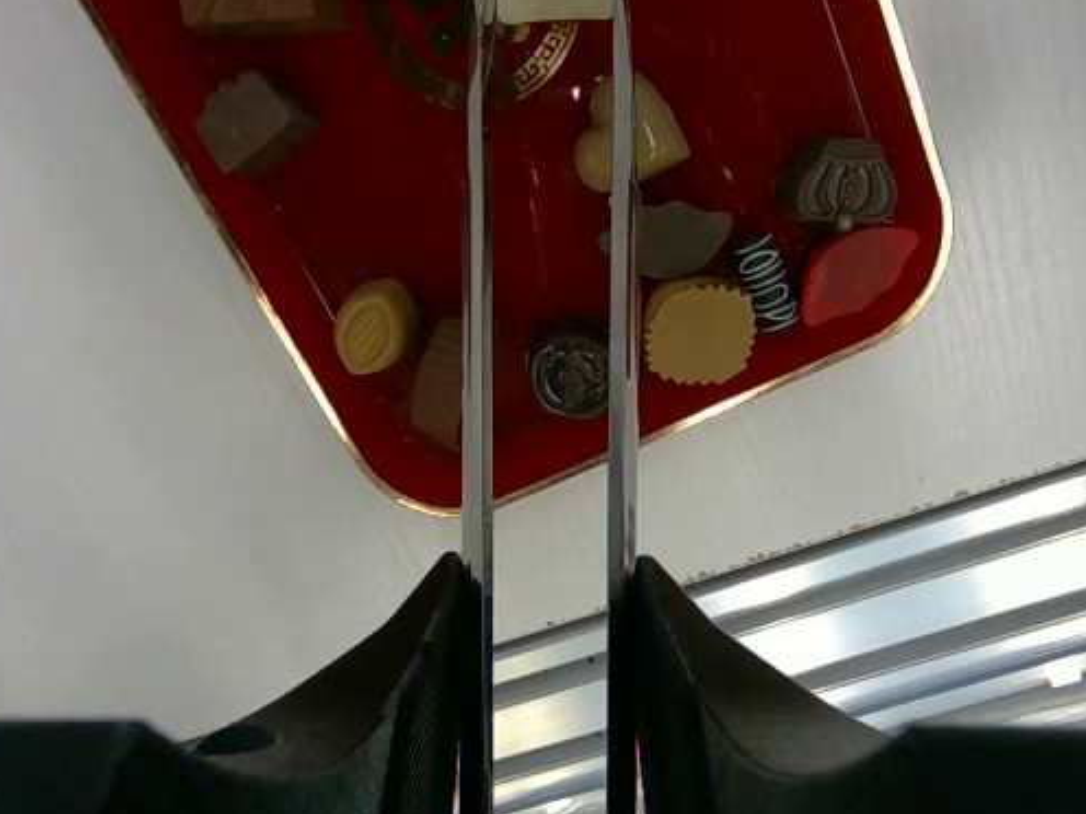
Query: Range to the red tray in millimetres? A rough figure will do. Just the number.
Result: 212
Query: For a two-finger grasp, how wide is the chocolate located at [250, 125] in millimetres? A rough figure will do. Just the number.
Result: 24
